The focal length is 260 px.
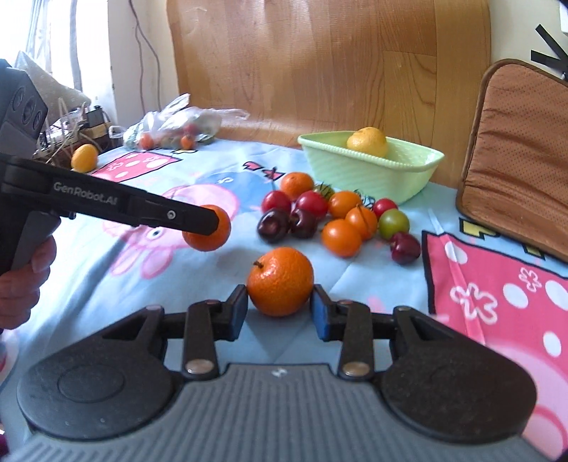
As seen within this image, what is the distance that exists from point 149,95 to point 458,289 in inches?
35.99

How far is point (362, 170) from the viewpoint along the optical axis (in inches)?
10.80

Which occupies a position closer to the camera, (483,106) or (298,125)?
(483,106)

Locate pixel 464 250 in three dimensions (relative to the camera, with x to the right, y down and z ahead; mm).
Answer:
(172, 22, 198)

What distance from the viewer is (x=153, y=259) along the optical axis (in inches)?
8.17

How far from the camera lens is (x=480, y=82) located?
26.0 cm

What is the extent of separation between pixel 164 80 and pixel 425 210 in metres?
0.792

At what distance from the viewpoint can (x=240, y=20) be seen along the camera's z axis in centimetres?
43.7

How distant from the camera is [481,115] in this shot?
0.920 feet

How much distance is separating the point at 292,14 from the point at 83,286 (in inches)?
20.41

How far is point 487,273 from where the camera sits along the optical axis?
16.9cm

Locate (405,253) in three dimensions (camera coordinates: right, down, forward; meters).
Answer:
(0.097, 0.020, 0.183)

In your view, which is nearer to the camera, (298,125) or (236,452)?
(236,452)

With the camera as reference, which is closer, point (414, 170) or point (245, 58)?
point (414, 170)

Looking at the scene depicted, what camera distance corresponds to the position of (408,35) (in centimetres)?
28.3

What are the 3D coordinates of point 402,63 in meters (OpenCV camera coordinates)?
(0.196, -0.256, 0.322)

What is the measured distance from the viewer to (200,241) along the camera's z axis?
7.05 inches

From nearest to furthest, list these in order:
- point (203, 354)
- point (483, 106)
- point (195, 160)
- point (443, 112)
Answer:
point (203, 354)
point (483, 106)
point (443, 112)
point (195, 160)

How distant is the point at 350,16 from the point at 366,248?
377mm

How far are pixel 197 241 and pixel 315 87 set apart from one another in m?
0.393

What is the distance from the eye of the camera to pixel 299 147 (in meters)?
0.483

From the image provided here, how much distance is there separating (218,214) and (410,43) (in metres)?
0.378

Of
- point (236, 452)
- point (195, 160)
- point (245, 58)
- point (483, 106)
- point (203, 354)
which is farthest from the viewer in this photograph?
point (245, 58)
